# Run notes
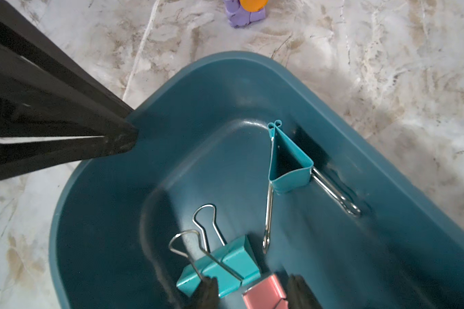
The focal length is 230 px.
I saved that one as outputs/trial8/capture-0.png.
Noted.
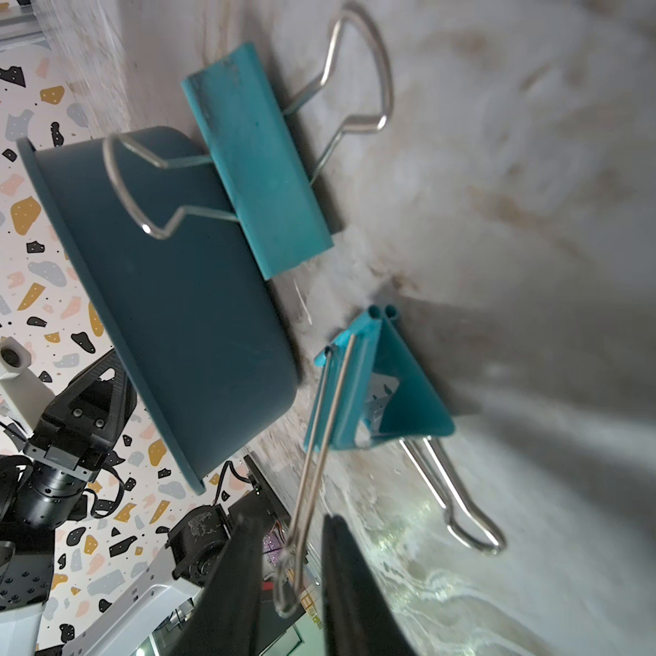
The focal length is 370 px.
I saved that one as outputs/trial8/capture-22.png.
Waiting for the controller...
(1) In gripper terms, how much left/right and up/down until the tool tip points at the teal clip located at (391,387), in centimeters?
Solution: right: 2.4, up: 3.4
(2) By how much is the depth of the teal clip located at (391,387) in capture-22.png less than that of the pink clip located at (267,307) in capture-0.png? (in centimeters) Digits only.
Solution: 4.7
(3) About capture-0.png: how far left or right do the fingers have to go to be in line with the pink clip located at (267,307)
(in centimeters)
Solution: right: 0.8
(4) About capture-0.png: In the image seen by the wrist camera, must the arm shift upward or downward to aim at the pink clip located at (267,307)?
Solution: down
